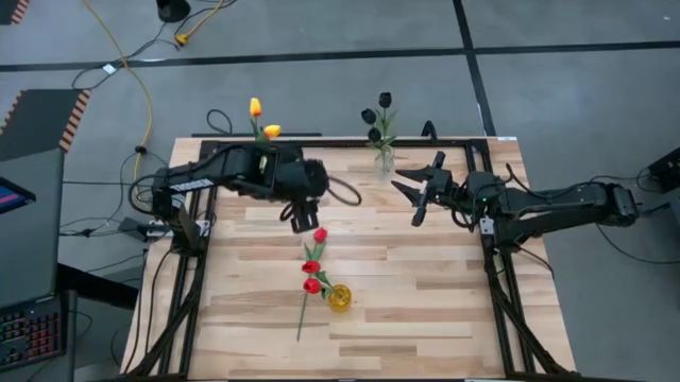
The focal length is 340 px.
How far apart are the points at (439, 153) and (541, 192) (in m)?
0.232
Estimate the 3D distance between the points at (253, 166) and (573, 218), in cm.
73.8
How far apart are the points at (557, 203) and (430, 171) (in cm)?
26.8
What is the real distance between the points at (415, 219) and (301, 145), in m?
0.294
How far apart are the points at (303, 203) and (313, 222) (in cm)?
4.8
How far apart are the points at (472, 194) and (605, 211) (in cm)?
28.6
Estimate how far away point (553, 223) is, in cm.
82.4
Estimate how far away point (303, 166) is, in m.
0.539
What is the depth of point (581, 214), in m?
0.779
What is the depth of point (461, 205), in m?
0.752
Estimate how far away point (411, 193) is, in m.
0.774
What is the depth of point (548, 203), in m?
0.719
